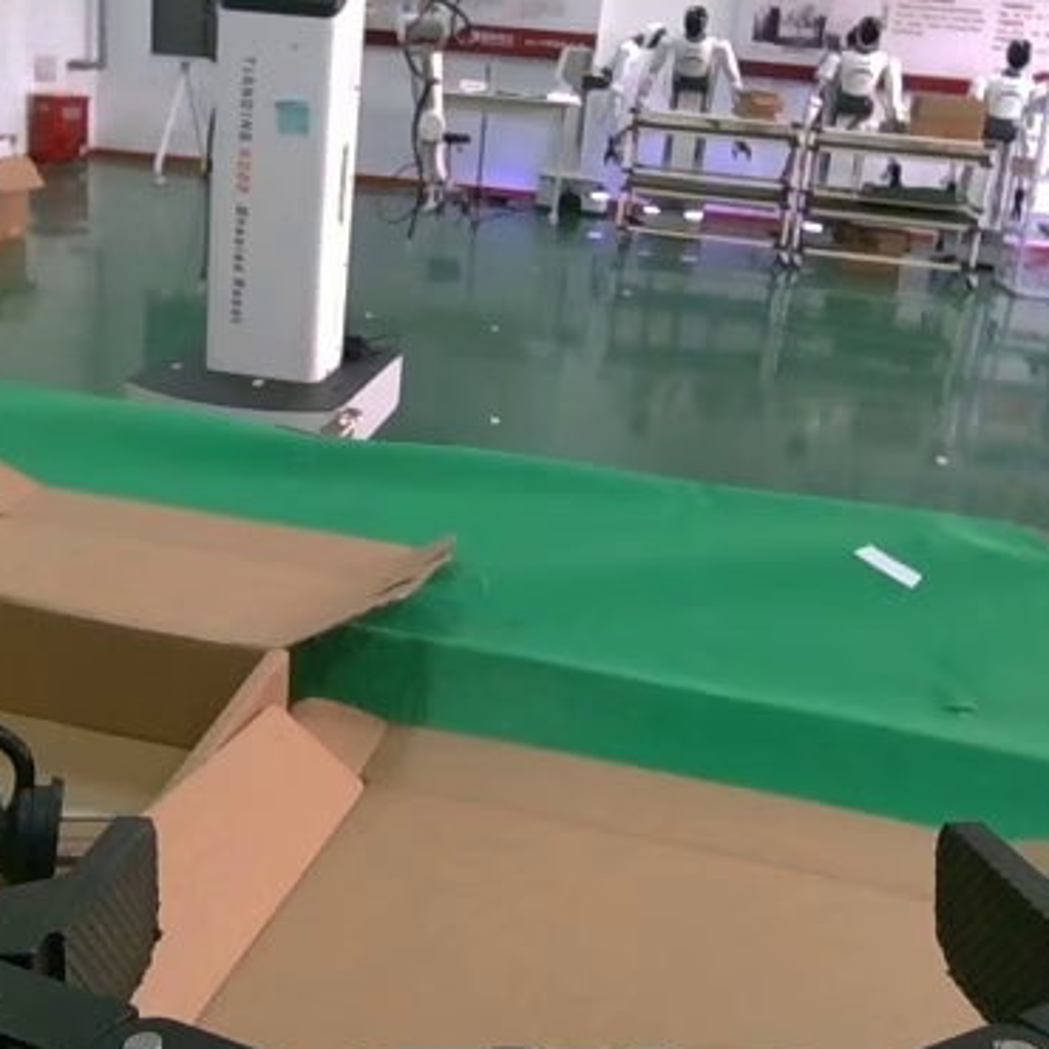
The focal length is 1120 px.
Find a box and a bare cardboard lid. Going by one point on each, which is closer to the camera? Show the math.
Box: at (945, 117), depth ≈ 577.6 cm
Bare cardboard lid: at (219, 593), depth ≈ 53.2 cm
Depths: 53.2 < 577.6
Closer: bare cardboard lid
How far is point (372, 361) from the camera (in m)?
2.925
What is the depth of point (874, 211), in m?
5.782
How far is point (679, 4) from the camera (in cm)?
616.0
